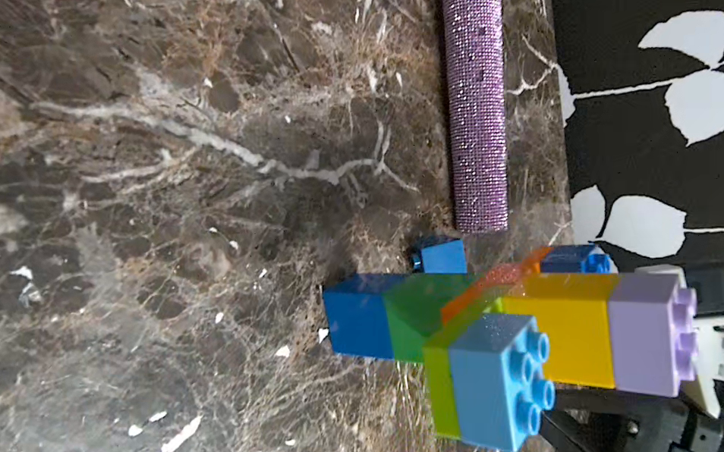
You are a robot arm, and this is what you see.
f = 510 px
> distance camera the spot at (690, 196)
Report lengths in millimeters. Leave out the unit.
625
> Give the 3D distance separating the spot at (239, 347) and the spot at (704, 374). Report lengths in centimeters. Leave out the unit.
27.2
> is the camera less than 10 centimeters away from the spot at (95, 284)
No
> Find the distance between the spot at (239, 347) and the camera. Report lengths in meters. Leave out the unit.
0.219
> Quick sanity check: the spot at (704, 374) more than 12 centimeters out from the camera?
Yes
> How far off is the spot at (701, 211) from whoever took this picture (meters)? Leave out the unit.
0.621
